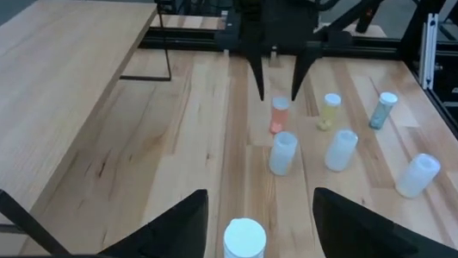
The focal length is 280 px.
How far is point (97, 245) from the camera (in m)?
0.335
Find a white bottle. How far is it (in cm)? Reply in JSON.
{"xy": [244, 239], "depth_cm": 25.6}
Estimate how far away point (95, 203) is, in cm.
37.3
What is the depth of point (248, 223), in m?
0.269
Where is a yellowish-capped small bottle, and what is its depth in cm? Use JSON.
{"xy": [332, 99], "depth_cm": 44.0}
